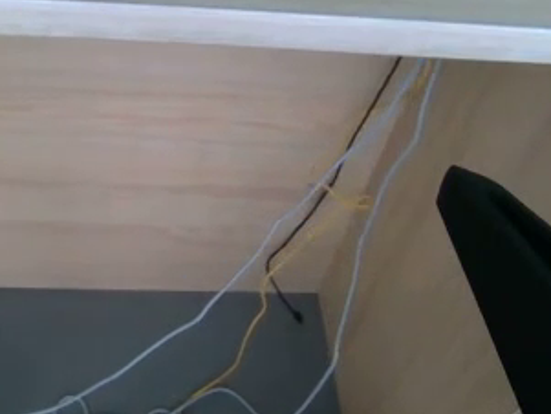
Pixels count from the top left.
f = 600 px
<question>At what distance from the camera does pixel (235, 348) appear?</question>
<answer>Pixel (235, 348) sits about 118.8 cm away.</answer>
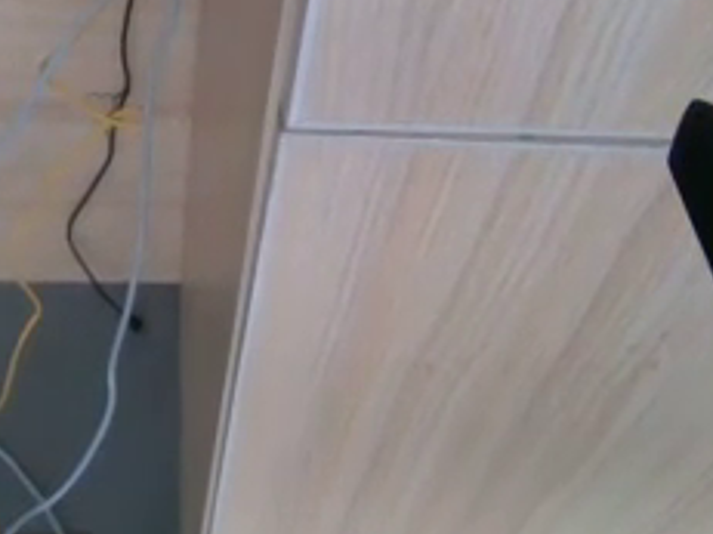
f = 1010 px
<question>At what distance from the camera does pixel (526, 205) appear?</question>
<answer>Pixel (526, 205) sits about 46.1 cm away.</answer>
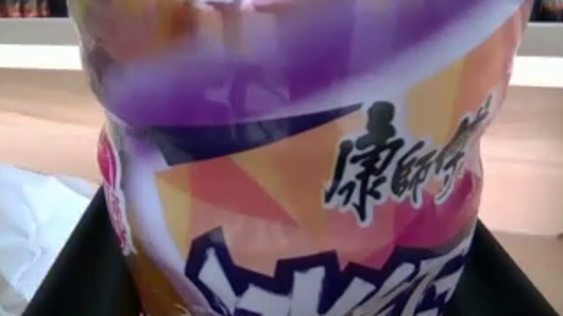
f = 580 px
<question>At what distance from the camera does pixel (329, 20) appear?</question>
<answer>Pixel (329, 20) sits about 6.3 cm away.</answer>
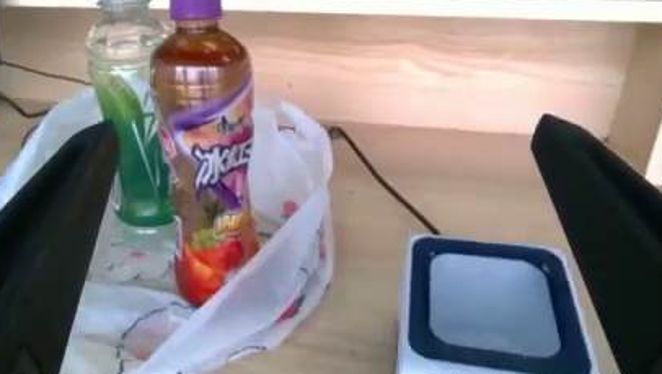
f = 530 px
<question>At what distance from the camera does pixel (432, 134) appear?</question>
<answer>Pixel (432, 134) sits about 63.7 cm away.</answer>
